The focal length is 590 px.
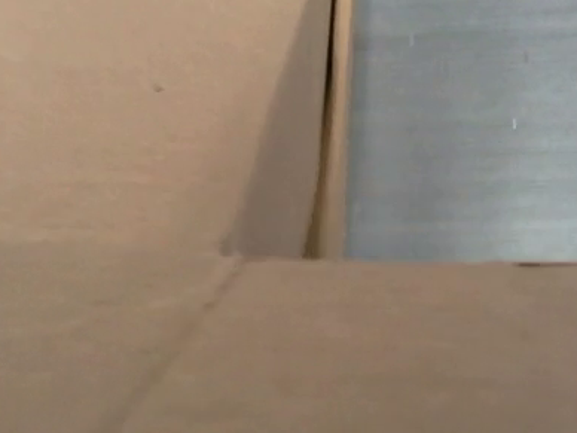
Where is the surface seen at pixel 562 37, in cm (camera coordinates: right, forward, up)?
(11.5, 23.9, 7.4)

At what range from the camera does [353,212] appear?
0.805 feet

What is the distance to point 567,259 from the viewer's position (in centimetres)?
23.2

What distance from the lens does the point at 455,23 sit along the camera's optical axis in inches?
9.67

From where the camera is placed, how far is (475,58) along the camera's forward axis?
24.3 cm

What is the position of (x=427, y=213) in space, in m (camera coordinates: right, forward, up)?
(0.058, 0.241, 0.001)

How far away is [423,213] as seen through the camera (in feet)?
0.792

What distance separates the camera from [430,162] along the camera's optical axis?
243 millimetres

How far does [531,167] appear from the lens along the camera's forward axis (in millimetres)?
237

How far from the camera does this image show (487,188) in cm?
23.9

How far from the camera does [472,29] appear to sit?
0.245 metres
